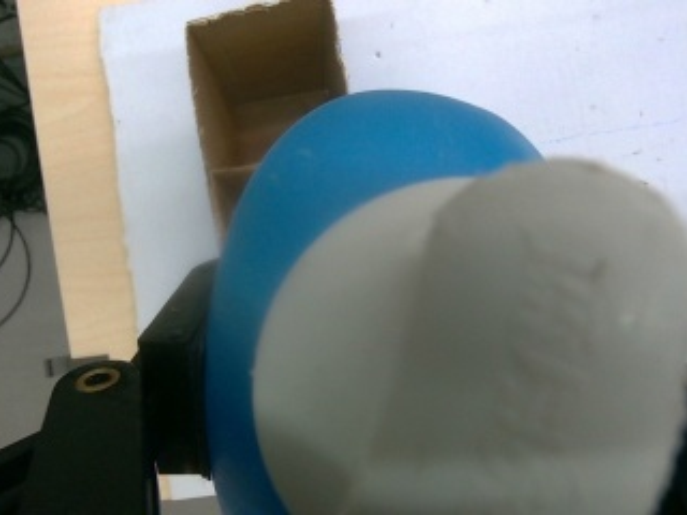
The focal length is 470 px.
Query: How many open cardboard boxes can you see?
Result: There is one open cardboard box.
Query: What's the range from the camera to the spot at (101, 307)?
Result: 0.476m
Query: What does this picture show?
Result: A blue and whitish-grey rounded object fills much of the view beside a black gripper part, with an open cardboard box on a white surface behind it.
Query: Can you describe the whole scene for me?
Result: A blurry, smooth object in blue and whitish grey is very close to the camera, with a black mechanical part touching its left side. Behind it, an open brown cardboard box sits on a white sheet over a light wooden table. Dark cables are visible off the table's edge on the left.
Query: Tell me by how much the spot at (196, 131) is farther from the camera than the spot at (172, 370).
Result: 0.385m
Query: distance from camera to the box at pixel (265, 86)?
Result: 0.425m
